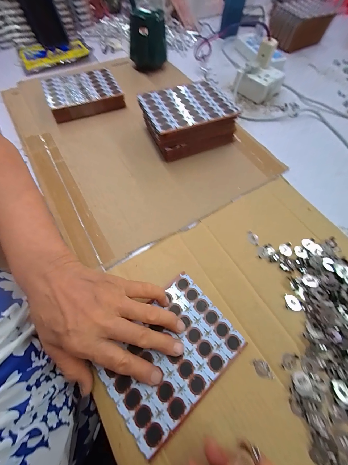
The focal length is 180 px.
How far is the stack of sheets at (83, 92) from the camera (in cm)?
41.0
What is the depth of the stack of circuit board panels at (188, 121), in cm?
35.7
